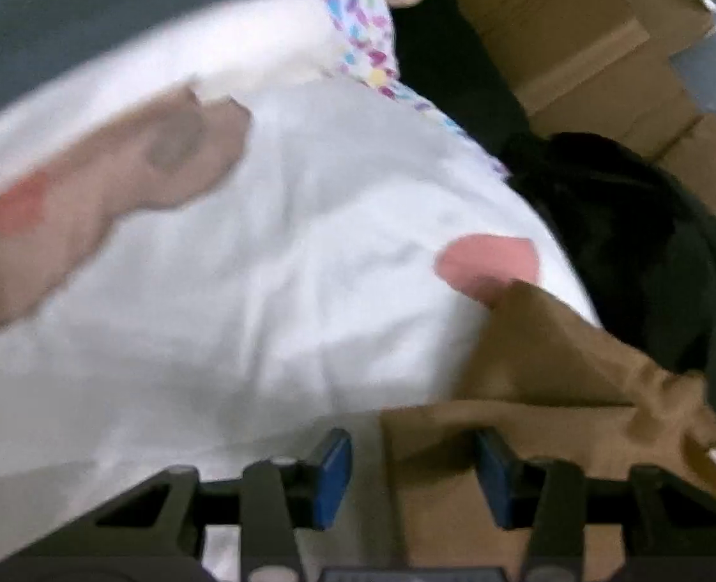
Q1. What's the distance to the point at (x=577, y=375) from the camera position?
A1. 7.0 inches

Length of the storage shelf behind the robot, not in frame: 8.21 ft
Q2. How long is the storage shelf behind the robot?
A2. The storage shelf is 8.21 ft long.

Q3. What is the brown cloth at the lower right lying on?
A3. the white printed cloth

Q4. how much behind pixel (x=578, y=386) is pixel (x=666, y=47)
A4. 5.9 inches

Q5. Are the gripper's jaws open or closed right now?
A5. open

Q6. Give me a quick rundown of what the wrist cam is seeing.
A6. The gripper is over a rumpled pile of fabric, mostly a white cloth with brown and pinkish-red printed shapes. There's a brown cloth at the lower right, black fabric on the right, and cardboard in the upper right corner. A bit of white fabric with small multicolored marks shows at the top.

